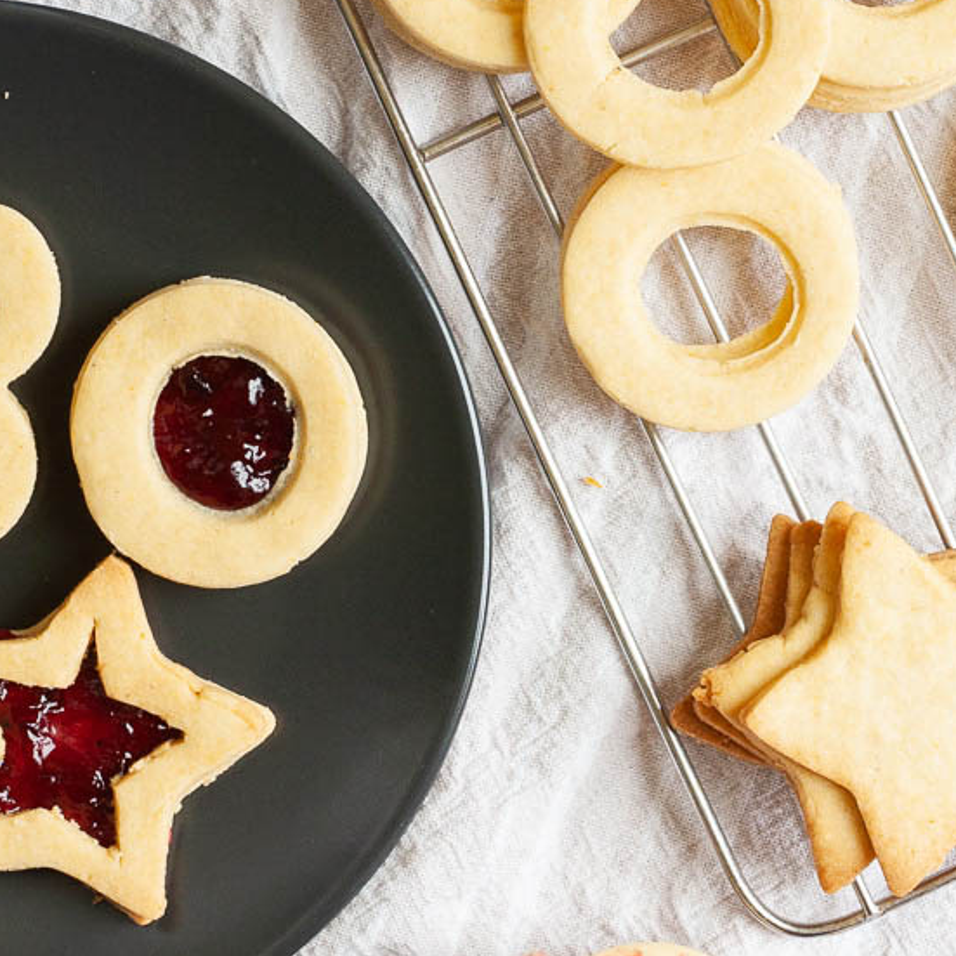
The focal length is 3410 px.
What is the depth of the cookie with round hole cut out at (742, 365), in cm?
70.6
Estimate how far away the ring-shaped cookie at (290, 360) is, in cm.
70.4
